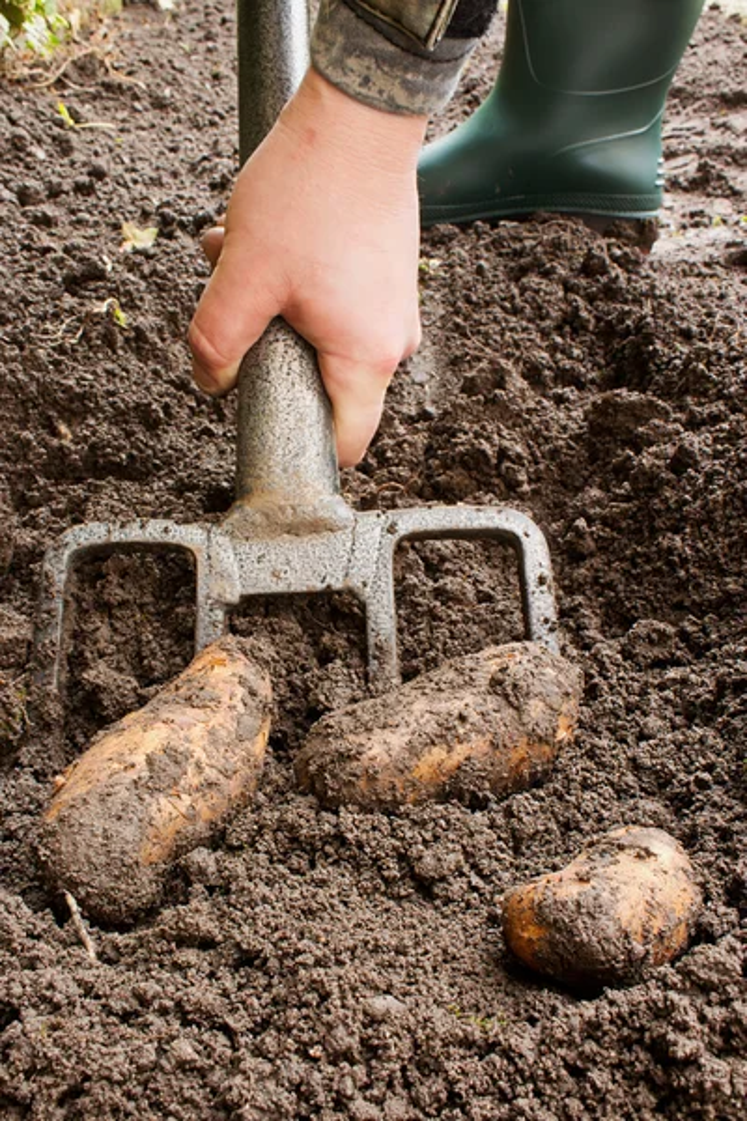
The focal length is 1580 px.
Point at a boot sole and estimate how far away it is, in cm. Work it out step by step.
Location: (546, 204)
Edges: (421, 213), (660, 202)
Apparent size = √((660 - 421)² + (213 - 202)²) = 239 px
Real size ≈ 13.4 cm
Depth = focal length × real size / apparent size = 1580 × 13.4 / 239 = 88.6 cm
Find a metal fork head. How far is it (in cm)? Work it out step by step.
Location: (297, 570)
Edges: (43, 585), (548, 559)
Apparent size = √((548 - 43)² + (585 - 559)²) = 506 px
Real size ≈ 19.6 cm
Depth = focal length × real size / apparent size = 1580 × 19.6 / 506 = 61.2 cm
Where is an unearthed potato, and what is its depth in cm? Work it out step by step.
Location: (159, 785)
Edges: (70, 890), (256, 666)
Apparent size = √((256 - 70)² + (890 - 666)²) = 291 px
Real size ≈ 9.7 cm
Depth = focal length × real size / apparent size = 1580 × 9.7 / 291 = 52.7 cm
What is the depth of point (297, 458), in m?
0.623
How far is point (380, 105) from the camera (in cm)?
57.7
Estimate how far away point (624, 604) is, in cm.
64.4
